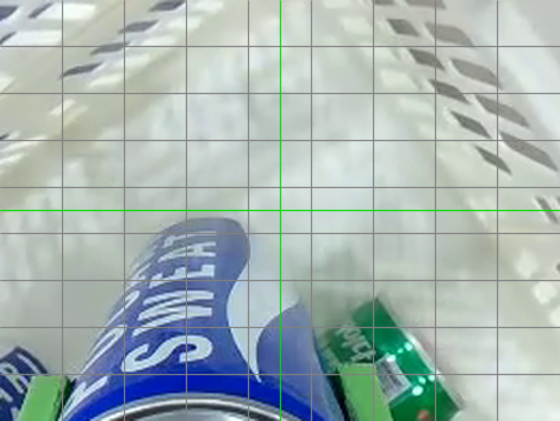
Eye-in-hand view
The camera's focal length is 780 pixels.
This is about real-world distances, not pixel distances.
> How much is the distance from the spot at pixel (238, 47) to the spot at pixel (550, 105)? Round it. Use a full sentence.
From the spot at pixel (238, 47) to the spot at pixel (550, 105) it is 16 centimeters.
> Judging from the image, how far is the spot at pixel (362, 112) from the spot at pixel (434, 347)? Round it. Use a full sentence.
The spot at pixel (362, 112) and the spot at pixel (434, 347) are 9 centimeters apart.
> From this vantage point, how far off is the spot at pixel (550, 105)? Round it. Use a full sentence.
The range from the camera to the spot at pixel (550, 105) is 16 centimeters.
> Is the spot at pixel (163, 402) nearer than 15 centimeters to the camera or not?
yes
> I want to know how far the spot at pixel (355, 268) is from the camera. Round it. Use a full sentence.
The camera is separated from the spot at pixel (355, 268) by 29 centimeters.
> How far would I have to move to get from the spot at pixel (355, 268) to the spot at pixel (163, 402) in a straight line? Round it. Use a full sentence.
The distance of the spot at pixel (355, 268) from the spot at pixel (163, 402) is about 19 centimeters.
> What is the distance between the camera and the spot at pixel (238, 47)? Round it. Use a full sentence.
From the lens, the spot at pixel (238, 47) is about 29 centimeters away.
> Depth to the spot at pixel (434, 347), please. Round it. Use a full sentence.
Along the camera's viewing axis, the spot at pixel (434, 347) is 29 centimeters out.
